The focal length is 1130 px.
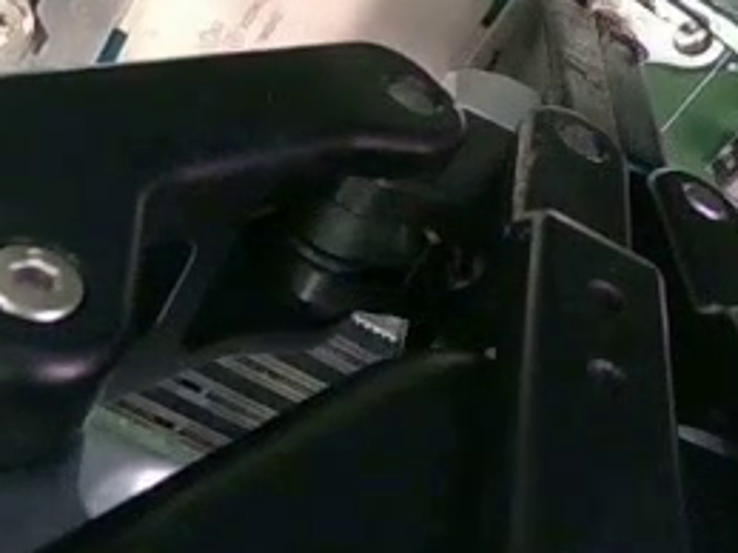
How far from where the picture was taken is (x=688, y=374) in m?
0.104

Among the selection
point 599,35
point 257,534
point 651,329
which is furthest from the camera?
point 599,35

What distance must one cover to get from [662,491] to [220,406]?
0.132 m

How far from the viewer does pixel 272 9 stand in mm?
152

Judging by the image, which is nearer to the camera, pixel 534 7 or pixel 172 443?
pixel 534 7

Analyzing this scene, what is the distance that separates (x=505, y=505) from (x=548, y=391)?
0.037ft

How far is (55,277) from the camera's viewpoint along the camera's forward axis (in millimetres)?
75

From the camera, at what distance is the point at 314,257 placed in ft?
0.355

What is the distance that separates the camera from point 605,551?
0.225 feet

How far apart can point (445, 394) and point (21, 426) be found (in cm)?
3.0

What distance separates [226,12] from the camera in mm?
153

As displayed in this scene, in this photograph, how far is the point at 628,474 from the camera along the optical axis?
0.075 meters

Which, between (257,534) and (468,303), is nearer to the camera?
(257,534)

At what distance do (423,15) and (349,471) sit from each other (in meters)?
0.088

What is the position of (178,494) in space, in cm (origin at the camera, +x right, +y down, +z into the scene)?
(-1.1, 1.3, 7.1)

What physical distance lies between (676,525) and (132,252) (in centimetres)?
4.0

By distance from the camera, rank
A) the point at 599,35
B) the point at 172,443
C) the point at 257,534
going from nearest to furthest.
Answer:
the point at 257,534 → the point at 599,35 → the point at 172,443

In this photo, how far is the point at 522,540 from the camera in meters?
0.067

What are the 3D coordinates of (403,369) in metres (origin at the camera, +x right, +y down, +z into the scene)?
(0.003, 0.007, 0.087)

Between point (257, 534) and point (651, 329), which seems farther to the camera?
point (651, 329)

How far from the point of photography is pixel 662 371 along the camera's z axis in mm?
86

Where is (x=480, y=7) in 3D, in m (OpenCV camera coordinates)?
(0.015, -0.036, 0.149)

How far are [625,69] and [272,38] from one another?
0.159ft
